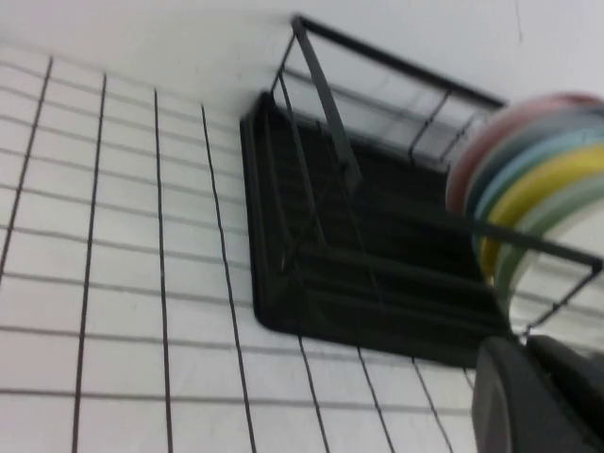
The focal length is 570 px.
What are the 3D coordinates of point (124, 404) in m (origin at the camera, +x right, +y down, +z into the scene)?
(-0.095, 0.091, 0.304)

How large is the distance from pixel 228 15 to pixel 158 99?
0.099 metres

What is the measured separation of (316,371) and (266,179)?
0.173 meters

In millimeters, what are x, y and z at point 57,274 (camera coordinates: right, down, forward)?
(-145, 25, 341)

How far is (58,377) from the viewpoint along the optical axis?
0.980 feet

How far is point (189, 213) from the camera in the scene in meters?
0.435

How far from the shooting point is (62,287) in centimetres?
33.6

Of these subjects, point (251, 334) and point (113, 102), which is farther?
point (113, 102)

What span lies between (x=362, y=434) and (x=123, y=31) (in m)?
0.374

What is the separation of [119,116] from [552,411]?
0.455 meters

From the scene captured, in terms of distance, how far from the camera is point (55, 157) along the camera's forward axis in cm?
40.9

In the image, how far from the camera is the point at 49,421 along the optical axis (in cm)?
28.1

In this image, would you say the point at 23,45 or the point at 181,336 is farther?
the point at 23,45

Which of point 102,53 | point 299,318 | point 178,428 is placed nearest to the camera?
point 178,428

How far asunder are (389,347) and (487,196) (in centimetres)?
16.8

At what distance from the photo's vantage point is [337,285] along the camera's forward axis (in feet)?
1.412

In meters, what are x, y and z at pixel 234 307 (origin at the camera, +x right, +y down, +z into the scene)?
(-0.047, 0.051, 0.389)

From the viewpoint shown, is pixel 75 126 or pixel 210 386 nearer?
pixel 210 386

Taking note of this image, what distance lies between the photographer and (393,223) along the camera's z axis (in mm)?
551

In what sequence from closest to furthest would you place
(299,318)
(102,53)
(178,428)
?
1. (178,428)
2. (299,318)
3. (102,53)

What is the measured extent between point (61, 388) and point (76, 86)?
0.922 ft

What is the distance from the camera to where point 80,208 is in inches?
15.19

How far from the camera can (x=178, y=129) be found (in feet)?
1.664
